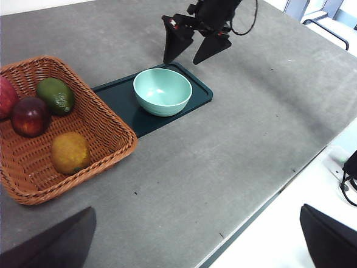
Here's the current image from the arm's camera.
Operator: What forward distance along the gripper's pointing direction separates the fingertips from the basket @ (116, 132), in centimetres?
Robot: 35.1 centimetres.
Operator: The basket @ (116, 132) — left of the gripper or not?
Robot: Yes.
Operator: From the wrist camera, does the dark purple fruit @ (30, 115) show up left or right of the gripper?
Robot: Left.
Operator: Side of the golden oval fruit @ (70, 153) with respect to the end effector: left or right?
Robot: Left.
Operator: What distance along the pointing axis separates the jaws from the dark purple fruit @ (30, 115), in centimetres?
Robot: 33.4 centimetres.
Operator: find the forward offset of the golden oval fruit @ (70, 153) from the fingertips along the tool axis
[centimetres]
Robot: 29.0 centimetres.
